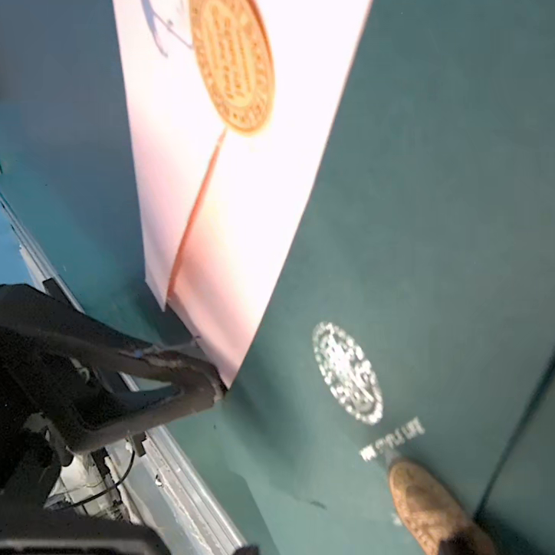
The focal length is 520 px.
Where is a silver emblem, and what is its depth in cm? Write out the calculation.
Pixel: (345, 366)
Edge pixels: (319, 323), (376, 422)
Size in pixels = √((376 − 319)² + (422 − 323)²) = 114 px
Real size ≈ 2.1 cm
Distance from the camera = focal length × real size ÷ size in pixels = 520 × 2.1 ÷ 114 = 9.6 cm
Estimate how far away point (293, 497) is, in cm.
15.6
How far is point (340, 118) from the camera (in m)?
0.074
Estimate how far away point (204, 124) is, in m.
0.110
